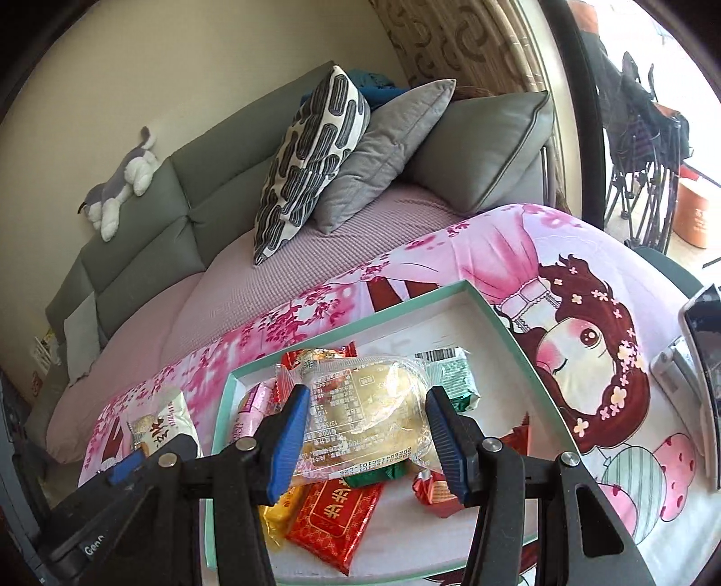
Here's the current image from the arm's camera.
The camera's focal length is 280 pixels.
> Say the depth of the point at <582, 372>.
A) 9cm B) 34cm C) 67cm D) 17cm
D
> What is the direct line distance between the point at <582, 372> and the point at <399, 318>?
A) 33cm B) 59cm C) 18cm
C
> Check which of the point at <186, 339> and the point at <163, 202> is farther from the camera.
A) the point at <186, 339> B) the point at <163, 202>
B
